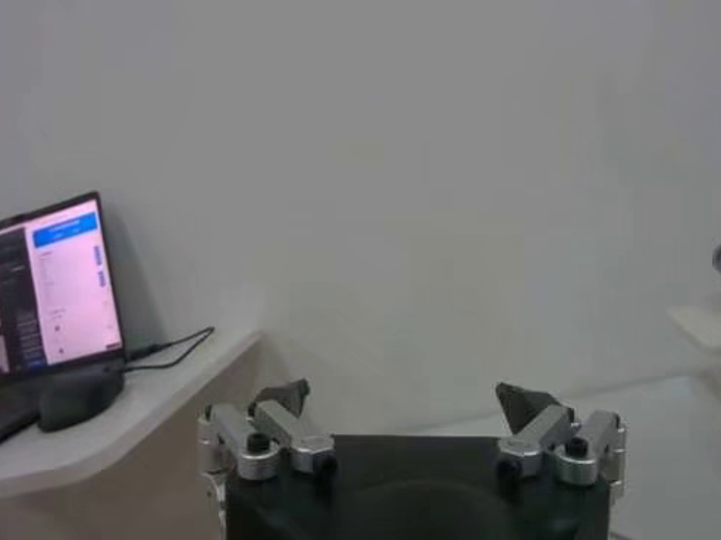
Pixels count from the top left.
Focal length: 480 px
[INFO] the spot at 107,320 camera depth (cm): 71.9
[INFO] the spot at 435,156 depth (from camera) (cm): 62.4
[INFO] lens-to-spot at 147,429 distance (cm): 46.3
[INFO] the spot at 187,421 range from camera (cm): 77.4
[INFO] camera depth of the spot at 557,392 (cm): 64.5
